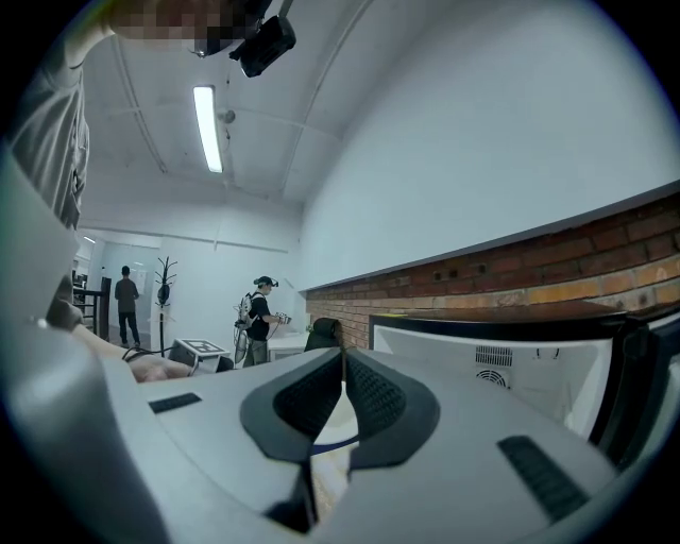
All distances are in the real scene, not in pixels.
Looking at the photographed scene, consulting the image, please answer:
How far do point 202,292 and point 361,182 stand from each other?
2.742 m

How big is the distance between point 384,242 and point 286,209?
2.628m

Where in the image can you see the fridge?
(521,372)

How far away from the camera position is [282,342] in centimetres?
169.1

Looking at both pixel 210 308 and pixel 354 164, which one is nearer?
pixel 354 164

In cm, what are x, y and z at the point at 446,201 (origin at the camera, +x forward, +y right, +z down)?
(48.5, 36.7, -24.8)

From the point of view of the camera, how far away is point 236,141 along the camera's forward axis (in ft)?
4.951

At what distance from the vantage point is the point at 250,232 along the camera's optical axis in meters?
2.510

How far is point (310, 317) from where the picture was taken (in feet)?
7.506

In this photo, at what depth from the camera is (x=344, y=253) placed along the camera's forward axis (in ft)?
3.862

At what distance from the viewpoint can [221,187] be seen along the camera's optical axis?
7.607 feet

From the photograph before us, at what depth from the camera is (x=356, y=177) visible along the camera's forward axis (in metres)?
1.112

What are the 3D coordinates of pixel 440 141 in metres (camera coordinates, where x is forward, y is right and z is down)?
(0.486, 0.395, -0.525)

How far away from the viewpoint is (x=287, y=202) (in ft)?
9.395

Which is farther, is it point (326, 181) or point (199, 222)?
point (199, 222)

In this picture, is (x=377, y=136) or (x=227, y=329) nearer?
(x=377, y=136)

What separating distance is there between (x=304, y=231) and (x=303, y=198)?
0.723m

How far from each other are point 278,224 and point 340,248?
6.585 feet
